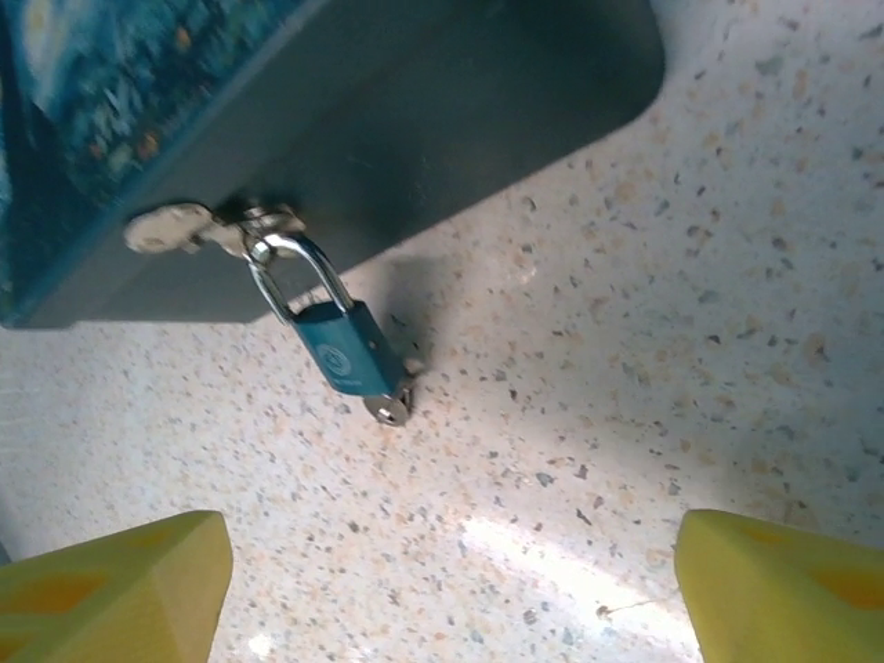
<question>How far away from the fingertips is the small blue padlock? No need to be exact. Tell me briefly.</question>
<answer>The straight-line distance between the gripper tips and the small blue padlock is 0.06 m.</answer>
